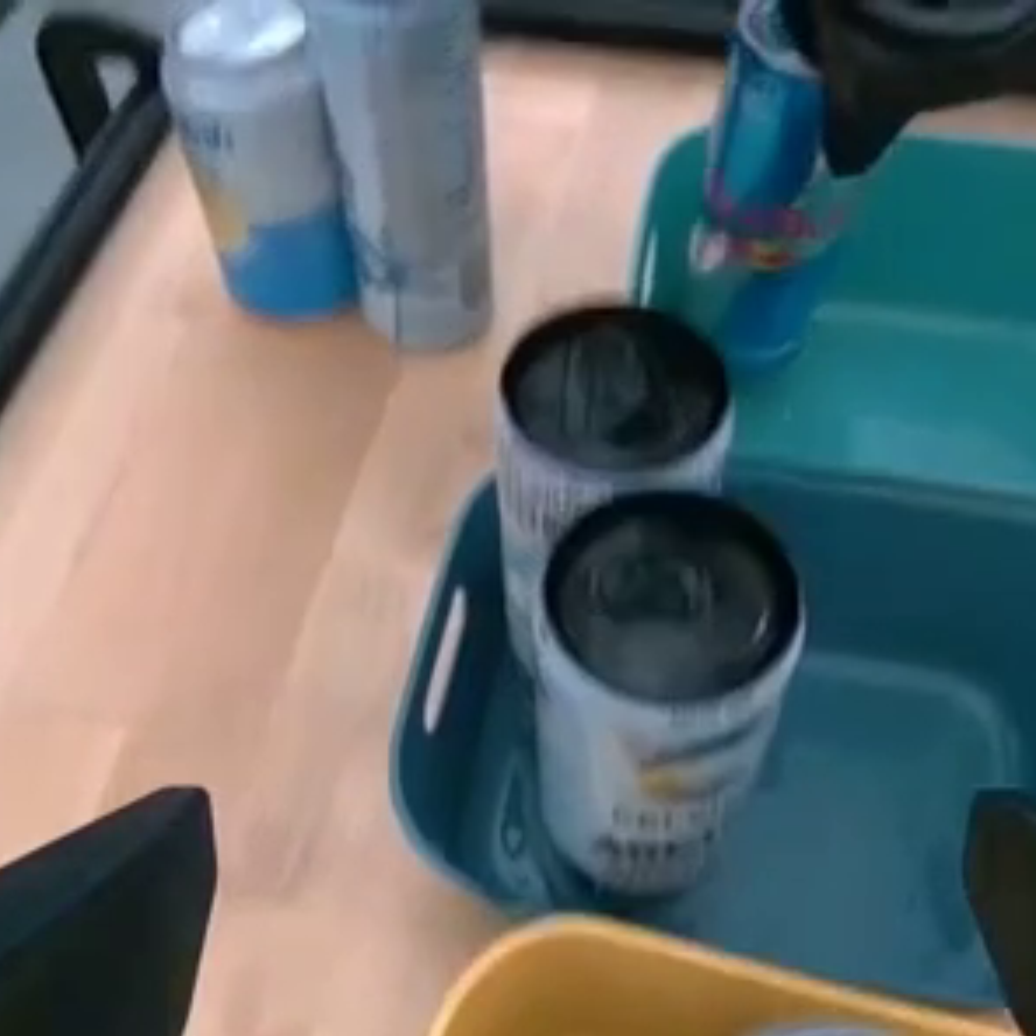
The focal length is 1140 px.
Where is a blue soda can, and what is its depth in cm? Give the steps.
Position in the image: (775, 197)
Endpoints: (705, 176), (856, 202)
Size in the image = sqrt((856 - 705)**2 + (202 - 176)**2) = 153 px
Physical size ~ 5.2 cm
Distance = focal length * physical size / size in the image = 1140 * 5.2 / 153 = 38.7 cm
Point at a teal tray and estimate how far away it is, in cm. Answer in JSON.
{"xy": [1009, 372], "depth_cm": 46.4}
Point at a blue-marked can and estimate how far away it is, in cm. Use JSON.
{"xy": [239, 82], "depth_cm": 39.8}
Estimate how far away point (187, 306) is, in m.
0.50
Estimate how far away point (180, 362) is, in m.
0.48
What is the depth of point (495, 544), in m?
0.36
